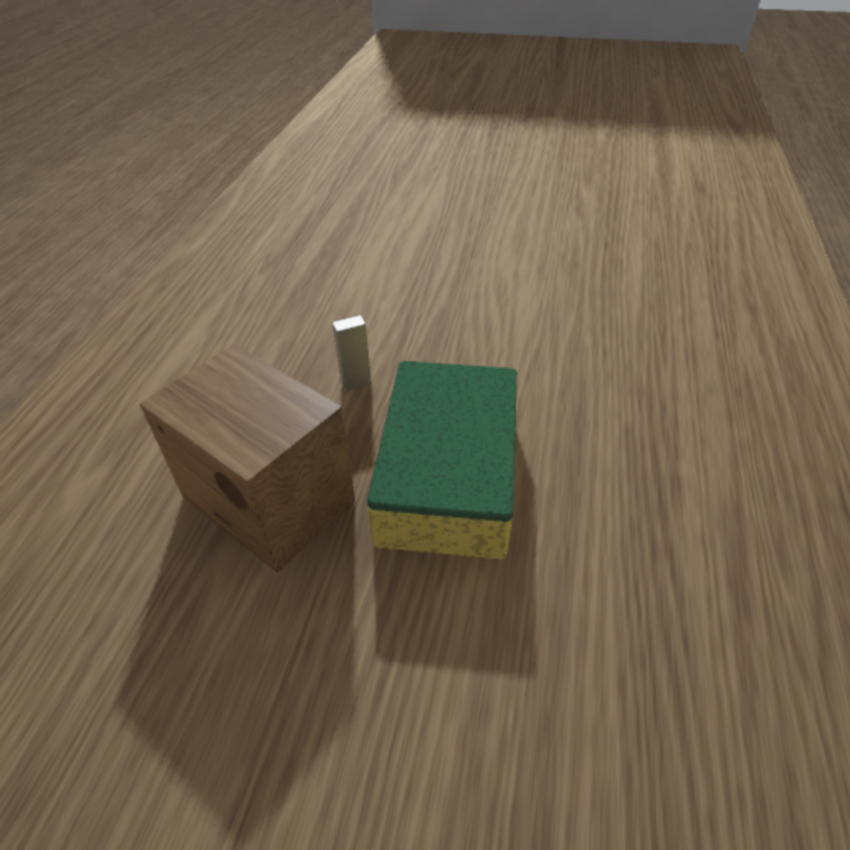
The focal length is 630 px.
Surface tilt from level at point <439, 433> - 0 degrees
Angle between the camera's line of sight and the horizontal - 46 degrees
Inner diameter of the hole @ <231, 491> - 2 cm
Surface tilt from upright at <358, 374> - 0 degrees
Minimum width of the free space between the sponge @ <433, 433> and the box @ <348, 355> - 3 cm
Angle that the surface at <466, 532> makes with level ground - 90 degrees
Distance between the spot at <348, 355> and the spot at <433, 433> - 9 cm
